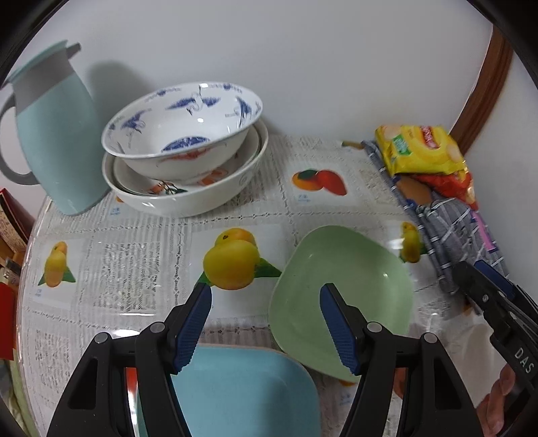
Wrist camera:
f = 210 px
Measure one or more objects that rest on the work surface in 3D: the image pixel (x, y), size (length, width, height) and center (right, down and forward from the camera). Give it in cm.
- large white bowl: [210, 197]; [18.4, 7.4, 6.4]; [-9.5, -2.8, 20.0] cm

